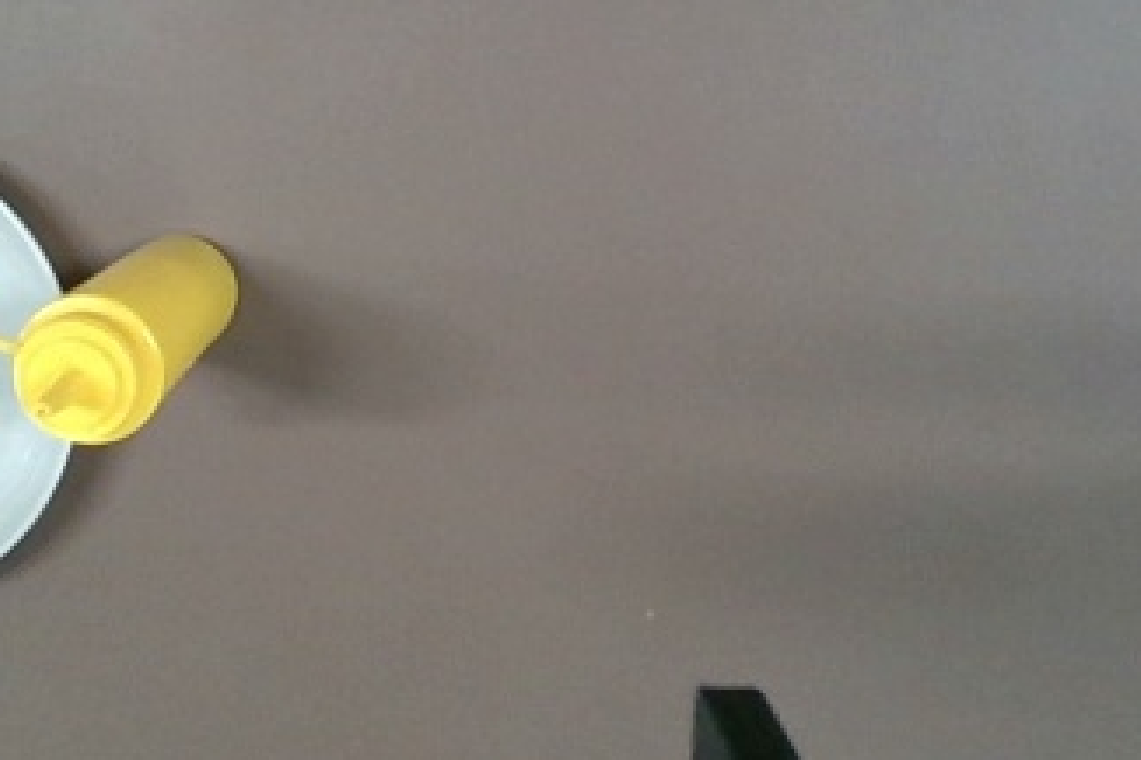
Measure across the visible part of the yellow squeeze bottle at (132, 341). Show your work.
Actual size ≈ 4.1 cm
Edge pixels: (80, 289), (174, 383)
Size in the image = √((174 − 80)² + (383 − 289)²) = 133 px
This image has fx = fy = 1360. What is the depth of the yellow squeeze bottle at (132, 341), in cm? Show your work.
Depth = focal length × actual size ÷ size in the image = 1360 × 4.1 ÷ 133 = 41.9 cm
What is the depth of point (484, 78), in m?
0.533
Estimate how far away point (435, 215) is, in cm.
54.2
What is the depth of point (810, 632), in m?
0.554
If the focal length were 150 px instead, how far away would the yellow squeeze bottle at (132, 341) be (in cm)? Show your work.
Depth = focal length × actual size ÷ size in the image = 150 × 4.1 ÷ 133 = 4.6 cm
